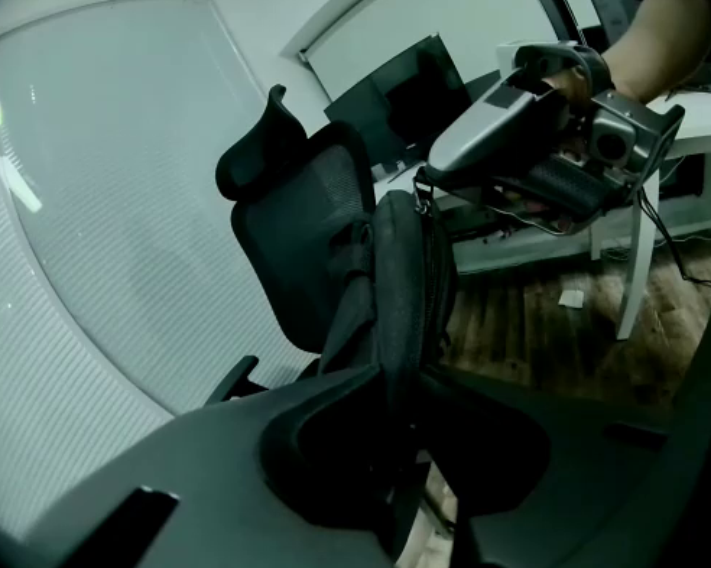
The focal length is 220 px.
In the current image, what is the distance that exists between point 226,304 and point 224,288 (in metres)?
0.061

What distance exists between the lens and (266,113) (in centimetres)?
37.0

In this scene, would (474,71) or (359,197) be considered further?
(474,71)

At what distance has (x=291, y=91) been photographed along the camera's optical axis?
104.4cm

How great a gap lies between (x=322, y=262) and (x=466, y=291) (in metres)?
1.137

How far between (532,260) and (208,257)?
5.494 ft

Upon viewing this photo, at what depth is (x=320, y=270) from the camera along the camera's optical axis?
1.752 feet

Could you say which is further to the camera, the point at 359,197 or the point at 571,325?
the point at 571,325

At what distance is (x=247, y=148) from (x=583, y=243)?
158.3cm

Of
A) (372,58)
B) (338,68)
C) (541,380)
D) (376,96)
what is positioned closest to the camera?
(541,380)

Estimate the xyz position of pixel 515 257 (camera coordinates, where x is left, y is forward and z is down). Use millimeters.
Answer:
(-1006, 1154, -150)

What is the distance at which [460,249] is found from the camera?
156.8 cm

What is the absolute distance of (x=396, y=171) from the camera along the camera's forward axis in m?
1.128

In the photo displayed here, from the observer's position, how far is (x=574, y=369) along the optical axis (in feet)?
1.973

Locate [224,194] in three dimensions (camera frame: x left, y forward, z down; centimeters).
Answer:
(38.7, 57.4, -24.8)

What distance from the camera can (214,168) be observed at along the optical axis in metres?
0.799

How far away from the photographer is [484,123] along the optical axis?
8.8cm

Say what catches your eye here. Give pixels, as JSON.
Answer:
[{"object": "bag", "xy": [401, 282]}]
